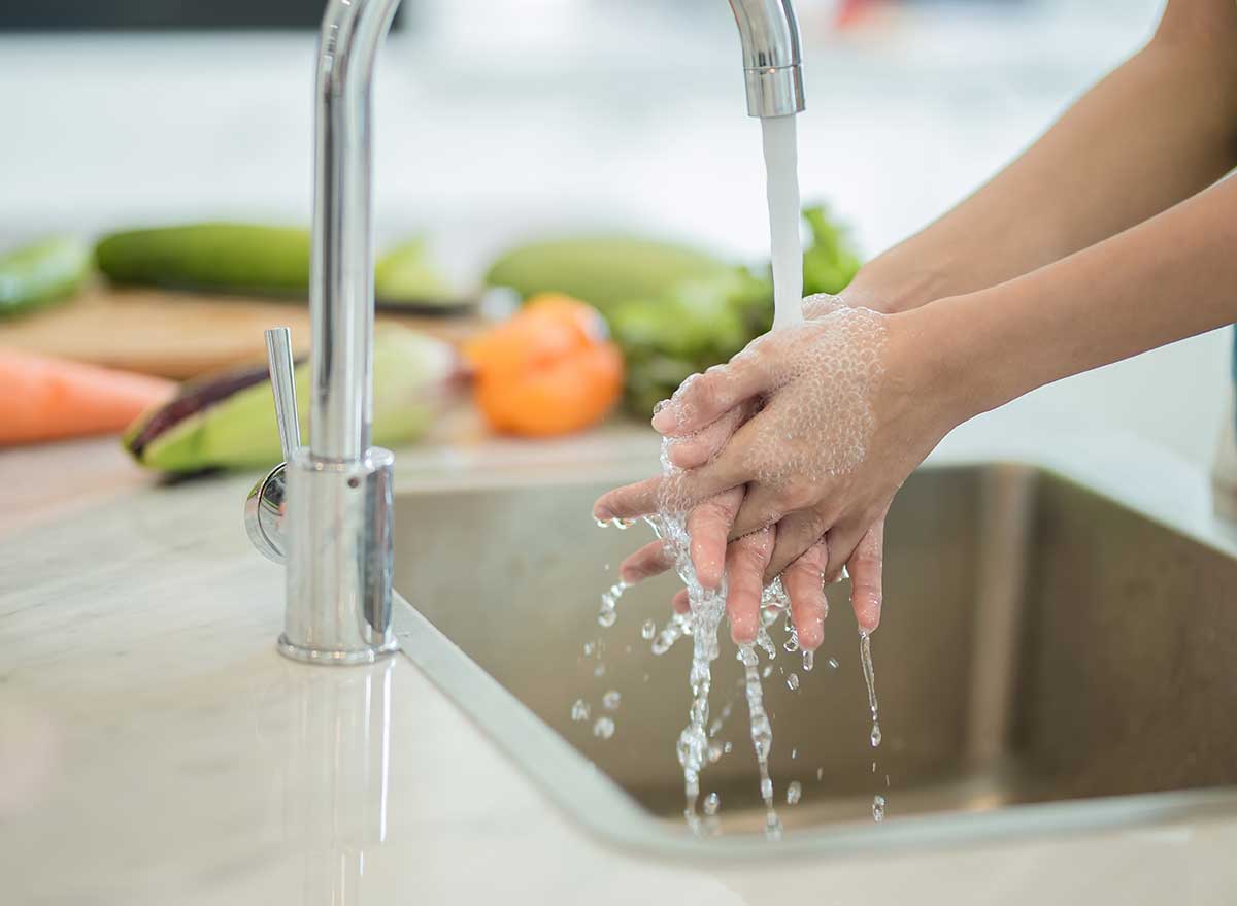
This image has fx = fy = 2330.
- I'd like to know which is nearer the camera: the faucet base at <339, 559> or the cucumber at <262, 264>.
- the faucet base
- does the point at <1104, 104> sit closer to the lens than the point at <200, 265> does
Answer yes or no.
- yes
- Find the depth of the point at <1216, 88>. [mm]
- 1187mm
- What's the straight distance from the faucet base at <339, 559> over to the cucumber at <262, 264> (mm)?
- 789mm
- 2400mm: is the point at <1082, 116> farther than that from the camera? Answer yes or no.
- no
